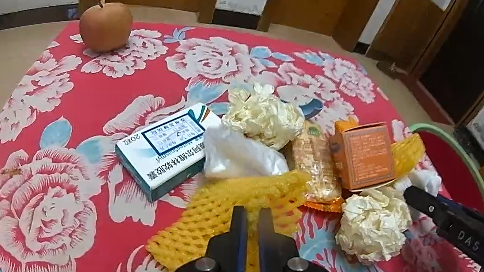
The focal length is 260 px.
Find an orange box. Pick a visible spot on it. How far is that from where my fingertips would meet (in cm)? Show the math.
Where the fingertips would meet: at (255, 215), depth ≈ 13.1 cm
Orange box: at (362, 149), depth ≈ 19.4 cm
Ahead = object depth - fingertip depth = 19.4 - 13.1 = 6.3 cm
Right of the fingertips ≈ 8.5 cm
Down from the fingertips ≈ -3.4 cm
Distance = √(ahead² + right² + down²) = √(6.3² + 8.5² + (-3.4)²) = 11.1 cm
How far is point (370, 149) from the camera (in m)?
0.19
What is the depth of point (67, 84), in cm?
21.8
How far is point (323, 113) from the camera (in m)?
0.31
